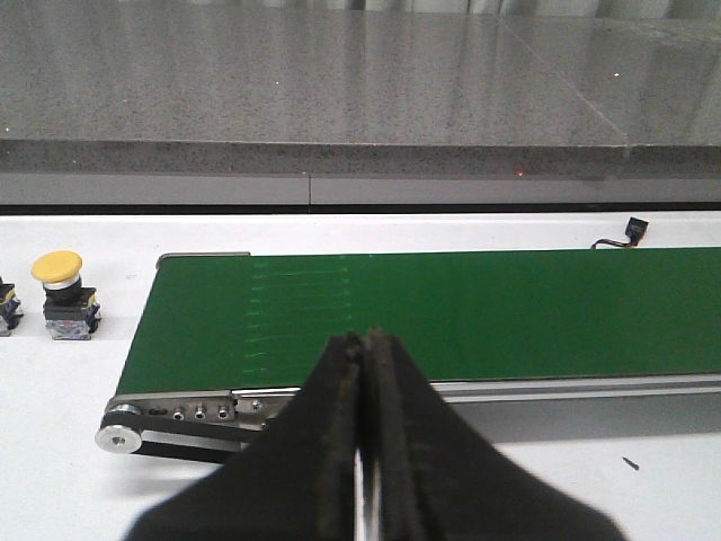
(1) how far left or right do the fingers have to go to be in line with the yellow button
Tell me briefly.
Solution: It's 245 mm to the left.
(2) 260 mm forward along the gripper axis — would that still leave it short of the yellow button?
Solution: yep
